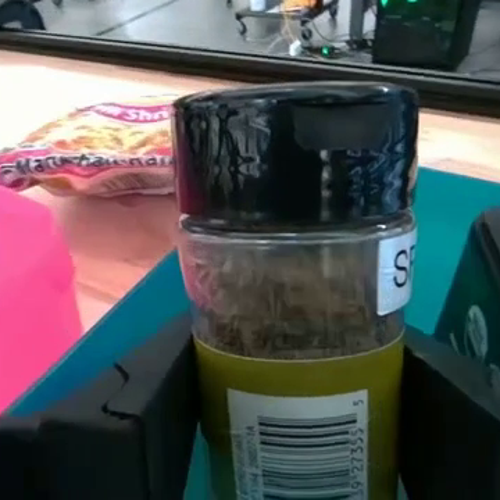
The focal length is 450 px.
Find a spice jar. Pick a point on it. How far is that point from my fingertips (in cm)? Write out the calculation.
Where the fingertips would meet: pixel (289, 330), depth ≈ 10.9 cm
Spice jar: pixel (296, 150), depth ≈ 6.5 cm
Forward = object depth - fingertip depth = 6.5 - 10.9 = -4.4 cm
Right of the fingertips ≈ -0.3 cm
Down from the fingertips ≈ -3.3 cm
Distance = √(forward² + right² + down²) = √((-4.4)² + (-0.3)² + (-3.3)²) = 5.5 cm
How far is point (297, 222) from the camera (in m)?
0.067
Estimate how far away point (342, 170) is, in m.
0.066
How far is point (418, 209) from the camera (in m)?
0.149
